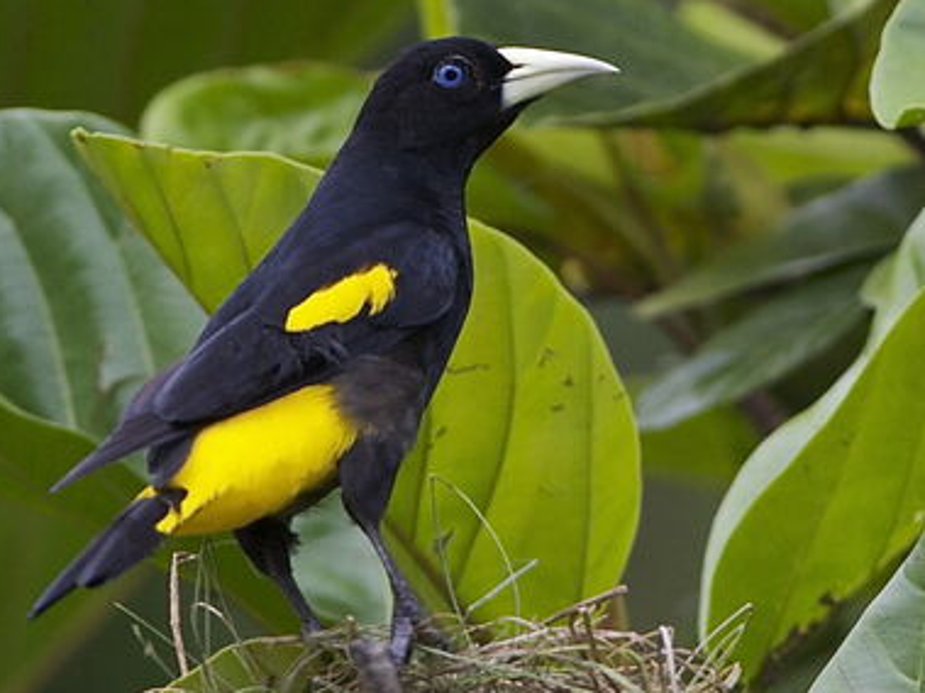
the bird seen at (328, 335) camera distance	1.23 meters
which nearer the point at (626, 254) or the point at (352, 254)	the point at (352, 254)
camera-to-point at (123, 64) distance	1.73 meters
viewer distance to the point at (194, 233)	1.27 meters
distance between the bird seen at (328, 335) and the point at (123, 64)	0.54 meters
